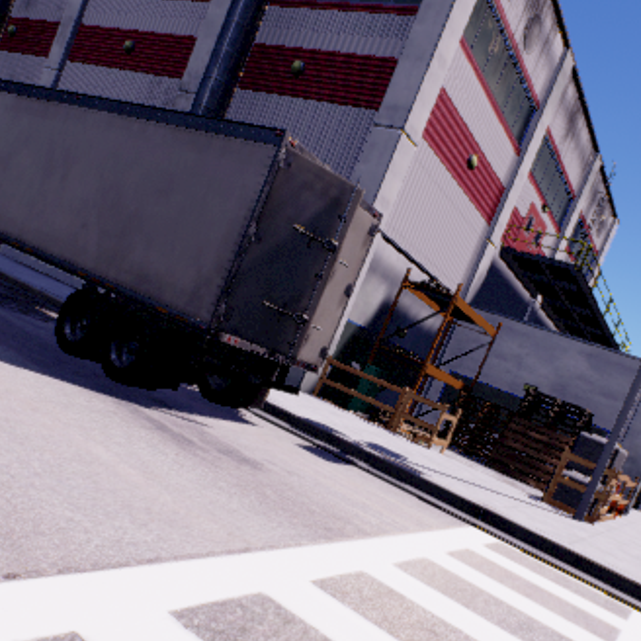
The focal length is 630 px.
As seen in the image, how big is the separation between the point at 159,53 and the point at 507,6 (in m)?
11.8

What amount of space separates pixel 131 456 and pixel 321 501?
2.18 m

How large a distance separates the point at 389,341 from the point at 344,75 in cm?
794

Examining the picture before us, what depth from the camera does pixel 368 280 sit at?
18399 millimetres

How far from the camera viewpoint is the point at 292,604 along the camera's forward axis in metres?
3.81

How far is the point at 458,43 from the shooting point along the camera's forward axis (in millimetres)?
18068

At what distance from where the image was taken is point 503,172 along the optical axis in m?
23.3

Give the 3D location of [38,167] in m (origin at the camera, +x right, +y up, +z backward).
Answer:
(-4.90, 2.58, -11.69)

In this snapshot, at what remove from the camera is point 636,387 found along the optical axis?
12.5 metres

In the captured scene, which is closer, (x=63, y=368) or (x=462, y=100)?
(x=63, y=368)

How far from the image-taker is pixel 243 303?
8.59m

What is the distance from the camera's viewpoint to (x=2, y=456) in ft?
14.9

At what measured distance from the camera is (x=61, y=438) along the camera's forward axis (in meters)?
5.50

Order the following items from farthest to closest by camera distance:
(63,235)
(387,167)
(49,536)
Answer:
1. (387,167)
2. (63,235)
3. (49,536)

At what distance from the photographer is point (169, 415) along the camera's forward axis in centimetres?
832

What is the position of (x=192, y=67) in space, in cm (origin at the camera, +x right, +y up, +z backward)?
(-413, 813, -2219)

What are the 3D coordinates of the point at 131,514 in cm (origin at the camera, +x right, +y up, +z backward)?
(-132, -139, -433)

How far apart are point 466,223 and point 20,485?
19.9 meters

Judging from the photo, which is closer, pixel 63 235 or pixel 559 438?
pixel 63 235

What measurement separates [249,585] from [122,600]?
0.98 meters

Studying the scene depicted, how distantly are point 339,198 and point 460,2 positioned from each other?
11.3m

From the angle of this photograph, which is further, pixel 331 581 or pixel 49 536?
pixel 331 581

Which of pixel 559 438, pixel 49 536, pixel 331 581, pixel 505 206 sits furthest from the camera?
pixel 505 206
